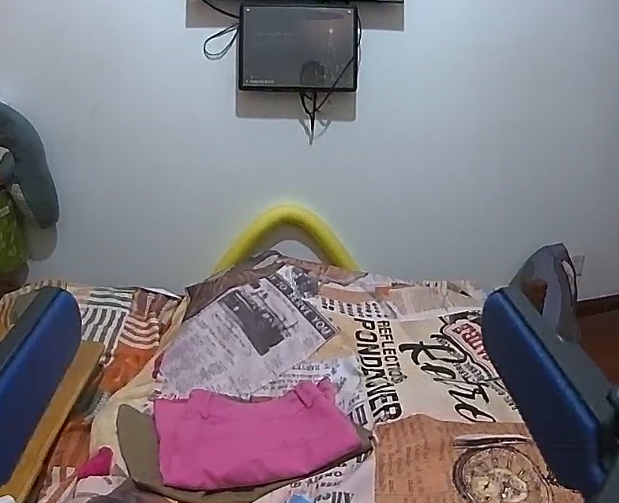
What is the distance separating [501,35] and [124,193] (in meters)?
1.545

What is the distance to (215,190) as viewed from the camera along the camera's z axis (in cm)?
171.3

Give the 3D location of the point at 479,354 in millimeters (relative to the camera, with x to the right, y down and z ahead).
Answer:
(299, 192, 814)

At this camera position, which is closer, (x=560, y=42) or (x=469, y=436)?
(x=469, y=436)

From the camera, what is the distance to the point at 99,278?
1790 mm

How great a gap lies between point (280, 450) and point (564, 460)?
0.563 meters

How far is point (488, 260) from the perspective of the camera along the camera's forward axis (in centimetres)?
189.1

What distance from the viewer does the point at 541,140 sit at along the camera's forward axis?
174.8cm

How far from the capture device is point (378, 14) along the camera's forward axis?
1548mm

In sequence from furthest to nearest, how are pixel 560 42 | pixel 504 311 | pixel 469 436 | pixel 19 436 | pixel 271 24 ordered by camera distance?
pixel 560 42 > pixel 271 24 > pixel 469 436 > pixel 504 311 > pixel 19 436

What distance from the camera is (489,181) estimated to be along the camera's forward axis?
1782 mm

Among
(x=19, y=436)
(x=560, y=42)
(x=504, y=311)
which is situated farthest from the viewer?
(x=560, y=42)

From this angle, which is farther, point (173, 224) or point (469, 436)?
point (173, 224)

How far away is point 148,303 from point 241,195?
68.3 centimetres

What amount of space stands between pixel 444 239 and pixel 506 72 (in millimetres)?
688

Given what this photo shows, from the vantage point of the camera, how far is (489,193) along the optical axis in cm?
179.8

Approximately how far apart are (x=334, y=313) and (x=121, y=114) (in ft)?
3.789

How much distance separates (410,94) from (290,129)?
17.96 inches

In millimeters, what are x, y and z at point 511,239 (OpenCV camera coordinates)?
(824, -22, 1871)

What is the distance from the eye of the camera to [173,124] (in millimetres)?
1626

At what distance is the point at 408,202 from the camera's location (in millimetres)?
1782

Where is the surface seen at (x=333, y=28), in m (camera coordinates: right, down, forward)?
(0.086, -0.733, 1.481)
